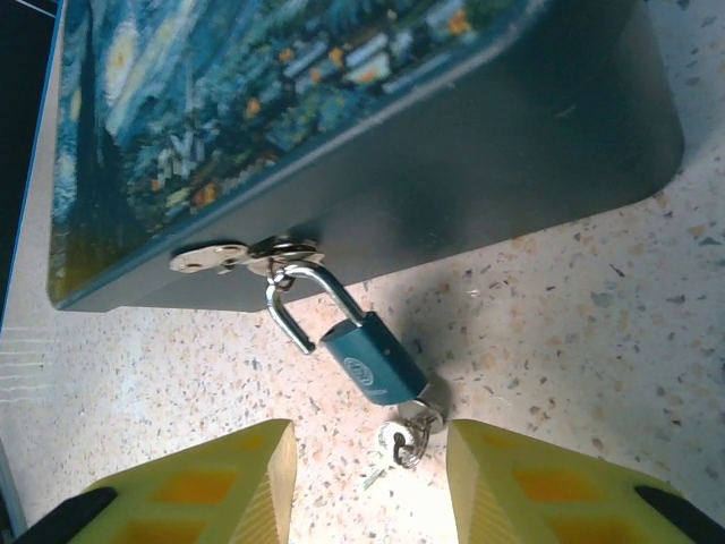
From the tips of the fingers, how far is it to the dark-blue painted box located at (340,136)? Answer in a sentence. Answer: The fingertips are 6.4 cm from the dark-blue painted box located at (340,136).
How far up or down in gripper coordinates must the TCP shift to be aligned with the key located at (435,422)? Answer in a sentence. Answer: For the arm to point straight at the key located at (435,422), its up/down shift in the gripper's frame is 2.1 cm down.
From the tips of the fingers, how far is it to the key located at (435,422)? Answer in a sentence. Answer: The fingertips are 4.0 cm from the key located at (435,422).
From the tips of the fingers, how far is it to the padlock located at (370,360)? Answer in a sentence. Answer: The fingertips are 2.7 cm from the padlock located at (370,360).
